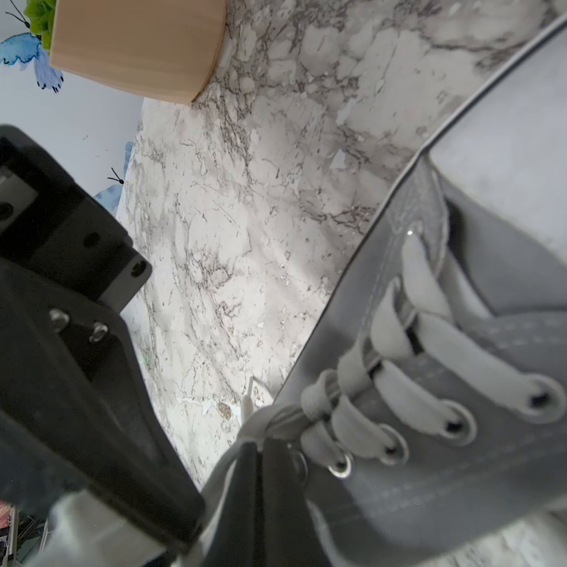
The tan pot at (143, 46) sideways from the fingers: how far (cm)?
left by 9.2 cm
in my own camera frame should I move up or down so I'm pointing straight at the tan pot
up
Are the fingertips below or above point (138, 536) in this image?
above
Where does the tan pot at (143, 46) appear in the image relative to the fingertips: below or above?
above
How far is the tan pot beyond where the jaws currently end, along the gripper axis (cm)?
24.3 cm
